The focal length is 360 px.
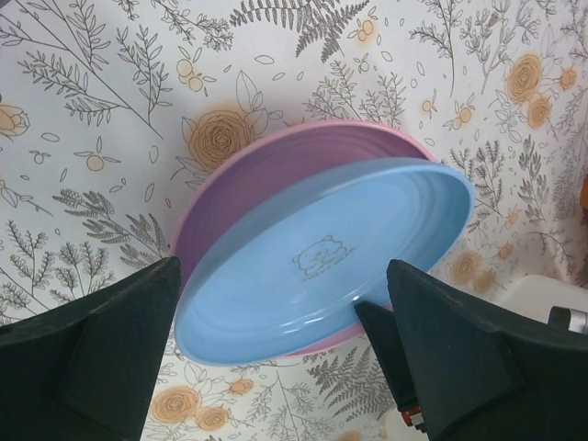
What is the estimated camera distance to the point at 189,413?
306 mm

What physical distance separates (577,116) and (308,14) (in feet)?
0.971

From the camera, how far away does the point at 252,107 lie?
23.2cm

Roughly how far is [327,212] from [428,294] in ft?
0.329

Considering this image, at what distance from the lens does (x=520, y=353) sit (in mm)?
65

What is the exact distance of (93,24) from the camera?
18.7cm

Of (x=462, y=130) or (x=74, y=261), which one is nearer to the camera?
(x=74, y=261)

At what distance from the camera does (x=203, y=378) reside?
0.976 feet

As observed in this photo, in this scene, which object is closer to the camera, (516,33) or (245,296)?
(245,296)

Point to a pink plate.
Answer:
[277,165]

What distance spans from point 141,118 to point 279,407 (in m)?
0.283

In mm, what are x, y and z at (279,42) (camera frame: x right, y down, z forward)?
(-4, -113, 224)

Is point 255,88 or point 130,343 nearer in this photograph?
point 130,343

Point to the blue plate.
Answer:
(322,258)

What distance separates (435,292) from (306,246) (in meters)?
0.120

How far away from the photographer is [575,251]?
16.93 inches

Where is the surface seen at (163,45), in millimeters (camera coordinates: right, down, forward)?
(-70, -101, 202)

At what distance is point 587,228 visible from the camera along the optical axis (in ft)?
1.383

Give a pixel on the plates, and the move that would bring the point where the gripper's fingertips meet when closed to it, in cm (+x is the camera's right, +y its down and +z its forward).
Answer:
(276, 323), offset (-0.7, 5.7, 12.2)

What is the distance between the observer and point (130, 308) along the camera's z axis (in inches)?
4.05
